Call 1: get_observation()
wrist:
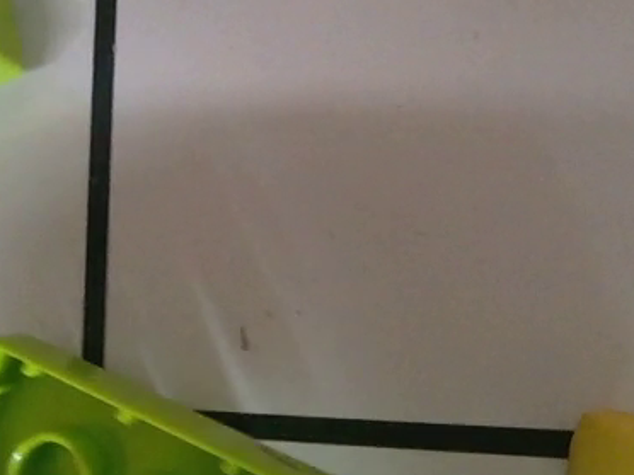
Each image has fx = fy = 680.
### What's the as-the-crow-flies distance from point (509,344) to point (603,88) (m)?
0.040

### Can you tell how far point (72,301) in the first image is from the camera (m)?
0.106

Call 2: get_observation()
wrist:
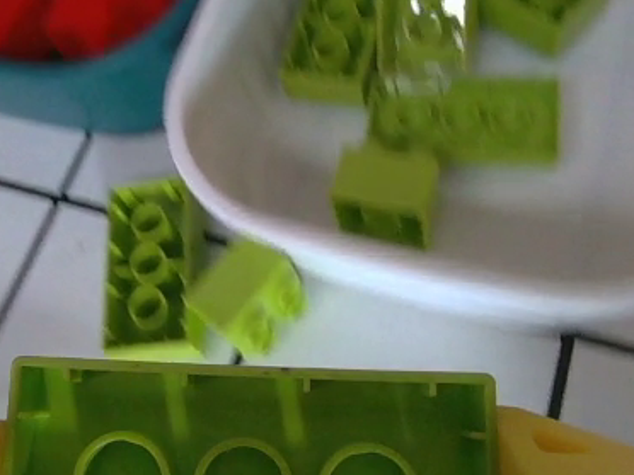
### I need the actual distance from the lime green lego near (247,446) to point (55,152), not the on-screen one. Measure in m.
0.238

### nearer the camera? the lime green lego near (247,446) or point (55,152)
lime green lego near (247,446)

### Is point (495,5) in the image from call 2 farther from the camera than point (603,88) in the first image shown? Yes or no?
yes

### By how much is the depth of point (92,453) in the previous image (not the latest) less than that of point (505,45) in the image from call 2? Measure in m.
0.168

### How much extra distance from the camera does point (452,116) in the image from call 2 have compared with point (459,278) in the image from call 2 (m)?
0.073

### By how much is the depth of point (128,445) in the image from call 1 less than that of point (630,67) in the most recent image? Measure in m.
0.157

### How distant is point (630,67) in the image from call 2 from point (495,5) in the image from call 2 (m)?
0.052

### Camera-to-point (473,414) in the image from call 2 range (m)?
0.086

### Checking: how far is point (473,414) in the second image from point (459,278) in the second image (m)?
0.086

